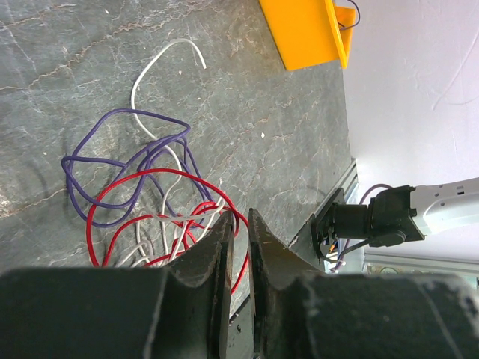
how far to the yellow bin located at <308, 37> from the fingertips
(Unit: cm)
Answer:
28.0 centimetres
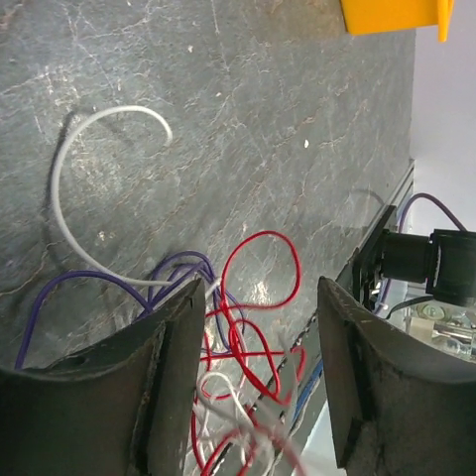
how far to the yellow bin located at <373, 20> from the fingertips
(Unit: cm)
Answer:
26.9 centimetres
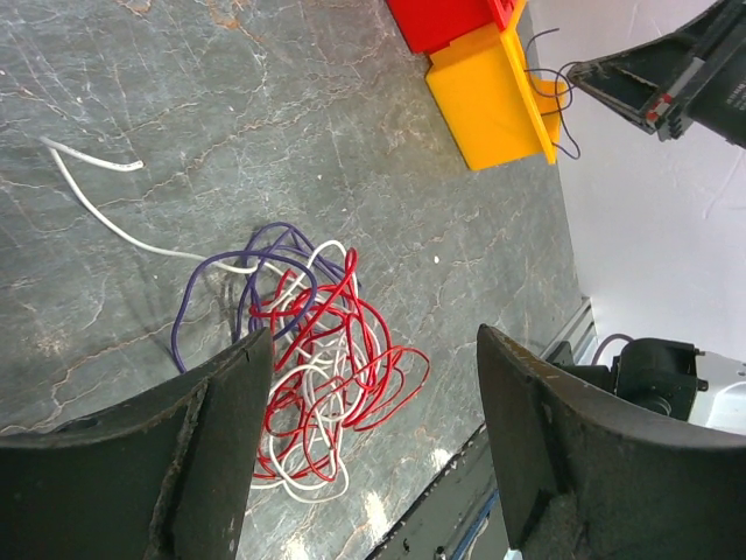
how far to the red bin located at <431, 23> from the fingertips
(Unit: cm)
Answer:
29.9 centimetres
